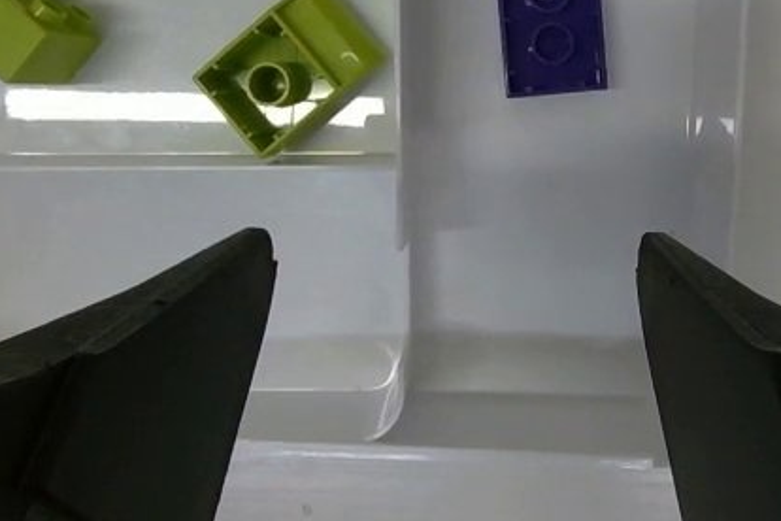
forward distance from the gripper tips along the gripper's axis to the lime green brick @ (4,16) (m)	0.08
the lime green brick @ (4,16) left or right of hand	left
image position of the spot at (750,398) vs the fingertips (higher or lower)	lower
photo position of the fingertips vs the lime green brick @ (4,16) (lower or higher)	lower
